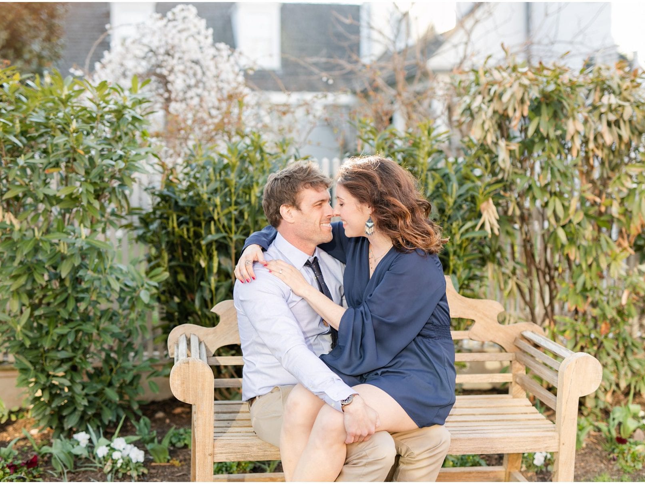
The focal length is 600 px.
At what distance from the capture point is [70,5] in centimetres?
1298

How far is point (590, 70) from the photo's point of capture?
3.68 m

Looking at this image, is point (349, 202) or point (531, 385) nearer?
point (349, 202)

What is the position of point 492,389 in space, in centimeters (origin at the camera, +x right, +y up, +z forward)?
(119, -104, 419)

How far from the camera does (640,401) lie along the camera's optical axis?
13.6 feet

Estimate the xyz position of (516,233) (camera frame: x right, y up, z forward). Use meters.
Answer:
(1.23, 0.05, 3.78)

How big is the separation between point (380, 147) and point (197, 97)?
178 inches

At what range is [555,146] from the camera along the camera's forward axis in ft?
11.7

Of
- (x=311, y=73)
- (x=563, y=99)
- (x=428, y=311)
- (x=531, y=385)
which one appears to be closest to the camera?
(x=428, y=311)

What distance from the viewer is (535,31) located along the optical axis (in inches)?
270

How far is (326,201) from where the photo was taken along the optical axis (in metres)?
2.47

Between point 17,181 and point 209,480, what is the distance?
190 centimetres

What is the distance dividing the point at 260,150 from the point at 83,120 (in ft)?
3.18

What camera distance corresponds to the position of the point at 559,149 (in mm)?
3676

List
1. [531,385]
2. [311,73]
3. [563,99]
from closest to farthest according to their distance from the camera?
[531,385] < [563,99] < [311,73]

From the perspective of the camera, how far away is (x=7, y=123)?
3034mm

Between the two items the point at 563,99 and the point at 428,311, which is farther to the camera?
the point at 563,99

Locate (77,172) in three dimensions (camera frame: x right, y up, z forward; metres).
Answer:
(-1.28, 0.37, 3.15)

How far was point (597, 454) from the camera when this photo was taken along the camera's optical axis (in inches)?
138

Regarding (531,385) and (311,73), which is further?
(311,73)

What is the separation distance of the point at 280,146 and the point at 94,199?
1097 mm

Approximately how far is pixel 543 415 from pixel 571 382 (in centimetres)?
33

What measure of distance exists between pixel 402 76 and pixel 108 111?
4026mm
